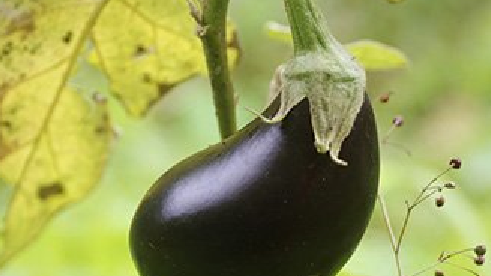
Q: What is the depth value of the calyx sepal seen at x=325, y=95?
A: 77.7 centimeters
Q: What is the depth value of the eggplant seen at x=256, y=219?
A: 76.4 centimeters
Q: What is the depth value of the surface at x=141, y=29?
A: 100.2 centimeters
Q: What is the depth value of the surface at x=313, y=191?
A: 76.3 centimeters
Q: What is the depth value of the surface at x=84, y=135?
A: 104.1 centimeters
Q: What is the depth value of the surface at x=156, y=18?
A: 99.4 centimeters
